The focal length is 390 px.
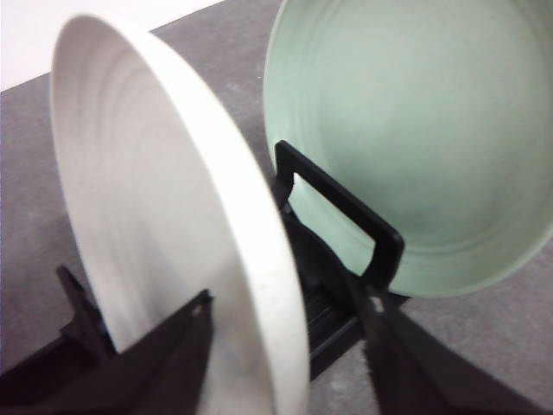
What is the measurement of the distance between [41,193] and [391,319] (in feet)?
1.176

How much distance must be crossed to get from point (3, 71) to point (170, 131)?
428mm

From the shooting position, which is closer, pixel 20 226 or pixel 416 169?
pixel 416 169

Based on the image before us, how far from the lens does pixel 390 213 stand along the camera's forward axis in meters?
0.253

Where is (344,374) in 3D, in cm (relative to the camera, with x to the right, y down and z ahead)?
(3.4, 10.2, 23.9)

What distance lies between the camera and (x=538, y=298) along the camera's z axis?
26.0 cm

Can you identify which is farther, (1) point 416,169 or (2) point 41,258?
(2) point 41,258

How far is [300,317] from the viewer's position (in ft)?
0.334

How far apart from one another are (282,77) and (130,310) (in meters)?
0.187

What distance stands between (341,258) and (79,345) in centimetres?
16.9

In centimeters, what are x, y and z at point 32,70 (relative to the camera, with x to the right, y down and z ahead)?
(-30.8, -16.5, 47.5)

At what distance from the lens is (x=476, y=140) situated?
20.6 cm

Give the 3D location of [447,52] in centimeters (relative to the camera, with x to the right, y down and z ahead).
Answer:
(8.4, -8.2, 20.9)

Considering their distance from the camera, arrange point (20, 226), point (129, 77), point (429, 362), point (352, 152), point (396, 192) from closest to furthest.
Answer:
point (429, 362) < point (129, 77) < point (396, 192) < point (352, 152) < point (20, 226)

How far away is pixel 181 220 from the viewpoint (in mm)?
180

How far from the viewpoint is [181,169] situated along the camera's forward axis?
16.8 centimetres

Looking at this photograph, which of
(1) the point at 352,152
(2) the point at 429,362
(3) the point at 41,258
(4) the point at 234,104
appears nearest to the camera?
(2) the point at 429,362

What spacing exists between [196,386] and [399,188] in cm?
18.2

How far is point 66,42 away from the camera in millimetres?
162

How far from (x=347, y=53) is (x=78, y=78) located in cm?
16.1

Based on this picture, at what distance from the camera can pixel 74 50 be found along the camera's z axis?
0.542ft

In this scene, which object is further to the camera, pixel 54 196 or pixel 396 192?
pixel 54 196

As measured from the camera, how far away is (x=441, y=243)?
0.747 ft
